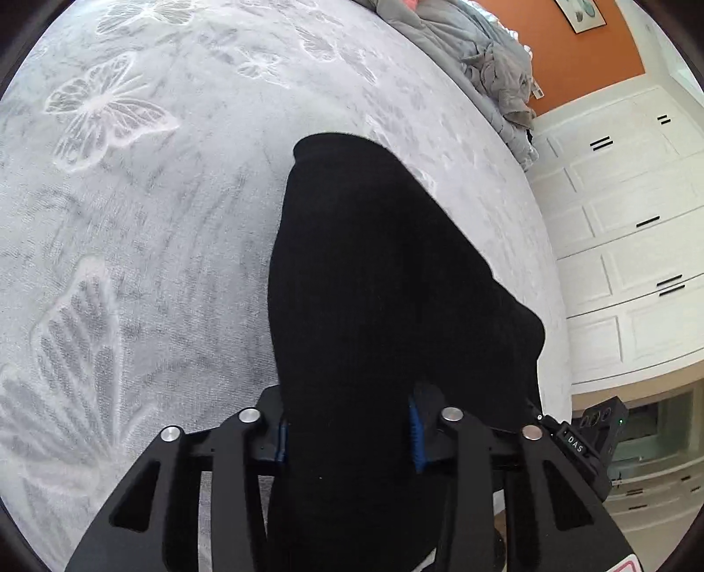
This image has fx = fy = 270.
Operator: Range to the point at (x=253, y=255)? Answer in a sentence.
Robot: The point at (x=253, y=255) is at a depth of 13.4 cm.
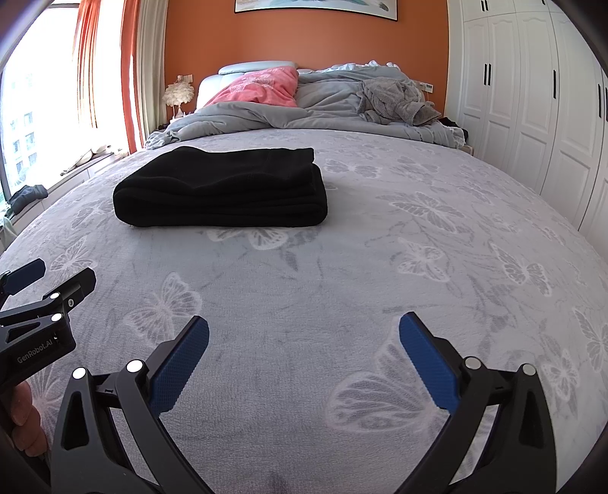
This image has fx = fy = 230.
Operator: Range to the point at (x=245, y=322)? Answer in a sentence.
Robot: The point at (x=245, y=322) is at a depth of 16.5 cm.
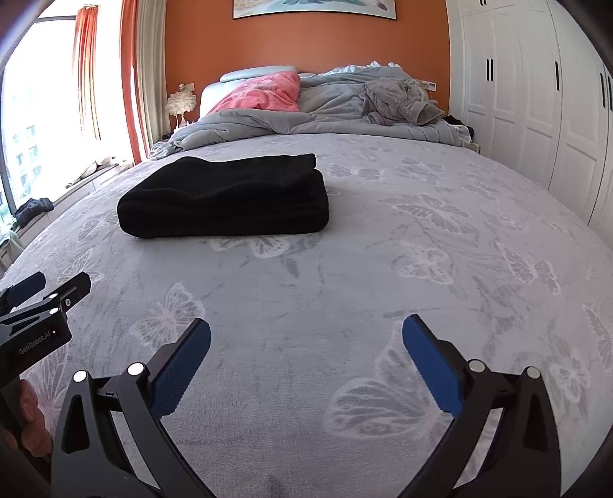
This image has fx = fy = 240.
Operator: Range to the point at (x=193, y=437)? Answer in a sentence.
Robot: The point at (x=193, y=437) is at a depth of 9.5 cm.
